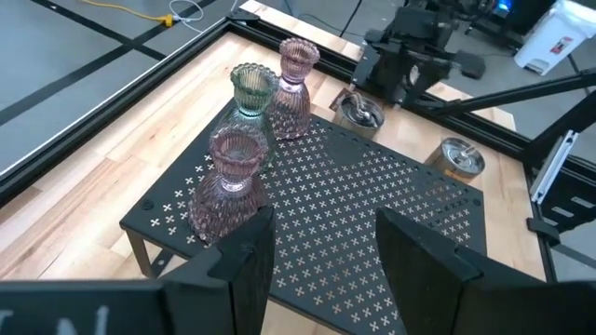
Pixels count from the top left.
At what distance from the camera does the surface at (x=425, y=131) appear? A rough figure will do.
About 64 cm from the camera.
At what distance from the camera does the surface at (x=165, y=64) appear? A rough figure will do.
About 54 cm from the camera.
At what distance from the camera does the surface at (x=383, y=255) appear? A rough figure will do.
About 10 cm from the camera.
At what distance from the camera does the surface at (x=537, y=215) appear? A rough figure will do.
About 56 cm from the camera.
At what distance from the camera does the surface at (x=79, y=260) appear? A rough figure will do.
About 33 cm from the camera.
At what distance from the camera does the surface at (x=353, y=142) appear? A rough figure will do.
About 36 cm from the camera.
